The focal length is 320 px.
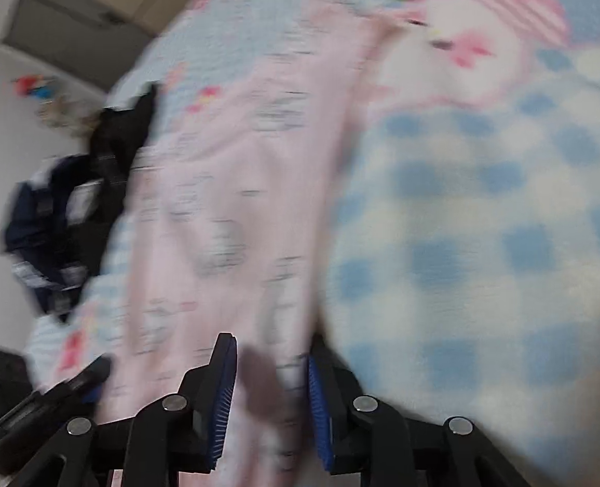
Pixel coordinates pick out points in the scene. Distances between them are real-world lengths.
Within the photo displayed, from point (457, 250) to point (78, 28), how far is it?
3.076 meters

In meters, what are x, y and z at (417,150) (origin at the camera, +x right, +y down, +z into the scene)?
(0.044, -0.035, 0.111)

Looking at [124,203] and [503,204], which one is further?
[124,203]

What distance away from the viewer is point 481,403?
6.7 cm

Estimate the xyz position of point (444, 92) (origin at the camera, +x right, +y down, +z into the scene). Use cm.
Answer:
(6.2, -6.4, 11.5)

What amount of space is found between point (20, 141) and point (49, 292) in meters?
2.350

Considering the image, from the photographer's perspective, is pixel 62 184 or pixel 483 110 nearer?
pixel 483 110

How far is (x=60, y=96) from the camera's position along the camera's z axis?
1.976 m

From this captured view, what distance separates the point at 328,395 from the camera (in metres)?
0.080

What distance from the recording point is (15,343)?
1.388 m

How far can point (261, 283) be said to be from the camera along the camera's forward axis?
5.64 inches

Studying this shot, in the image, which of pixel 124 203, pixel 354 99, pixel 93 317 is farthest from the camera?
pixel 124 203

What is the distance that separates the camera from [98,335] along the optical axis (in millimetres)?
291

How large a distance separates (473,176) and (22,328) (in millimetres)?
2385

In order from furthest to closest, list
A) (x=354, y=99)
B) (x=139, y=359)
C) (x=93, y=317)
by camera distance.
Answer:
(x=93, y=317) > (x=139, y=359) > (x=354, y=99)

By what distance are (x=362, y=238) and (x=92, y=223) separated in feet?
1.358

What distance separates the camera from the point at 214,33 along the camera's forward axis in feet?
1.799

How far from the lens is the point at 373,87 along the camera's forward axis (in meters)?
0.143

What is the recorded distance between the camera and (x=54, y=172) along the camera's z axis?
39.4cm

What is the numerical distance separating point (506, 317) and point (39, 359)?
2.849ft

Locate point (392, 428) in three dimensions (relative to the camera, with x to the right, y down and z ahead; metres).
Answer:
(0.023, 0.043, 0.064)

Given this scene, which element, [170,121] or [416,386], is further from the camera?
[170,121]

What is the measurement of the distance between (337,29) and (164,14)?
2.094 metres
